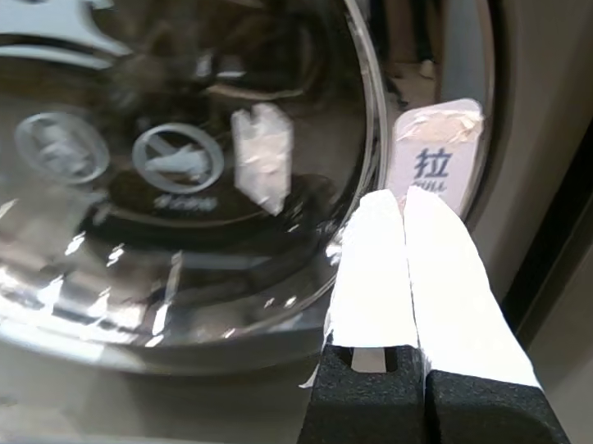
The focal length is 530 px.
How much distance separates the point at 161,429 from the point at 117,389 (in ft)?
0.34

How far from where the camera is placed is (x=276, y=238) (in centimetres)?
41.7

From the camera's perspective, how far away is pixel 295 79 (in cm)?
31.5

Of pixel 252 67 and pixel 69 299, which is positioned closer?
pixel 252 67

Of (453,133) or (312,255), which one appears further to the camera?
(312,255)

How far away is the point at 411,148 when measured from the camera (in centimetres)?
32.6

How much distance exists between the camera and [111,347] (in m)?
0.51

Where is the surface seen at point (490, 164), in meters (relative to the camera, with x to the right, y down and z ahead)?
(0.125, -0.037, 0.330)

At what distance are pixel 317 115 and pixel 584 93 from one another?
162mm

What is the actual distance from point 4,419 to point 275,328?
0.49m

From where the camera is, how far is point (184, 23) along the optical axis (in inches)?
11.89

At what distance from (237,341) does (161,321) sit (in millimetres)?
69

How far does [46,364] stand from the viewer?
23.82 inches

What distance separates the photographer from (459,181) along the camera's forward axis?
0.34 meters

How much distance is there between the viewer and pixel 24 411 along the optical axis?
719 mm

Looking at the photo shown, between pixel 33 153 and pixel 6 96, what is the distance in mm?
45

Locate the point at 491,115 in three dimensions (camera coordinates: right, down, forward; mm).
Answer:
(116, -64, 304)

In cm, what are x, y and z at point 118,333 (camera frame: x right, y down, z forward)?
(-15.7, 9.9, 49.4)

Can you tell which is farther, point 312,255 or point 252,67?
point 312,255

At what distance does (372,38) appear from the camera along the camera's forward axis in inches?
11.18

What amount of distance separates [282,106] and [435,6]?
4.34 inches
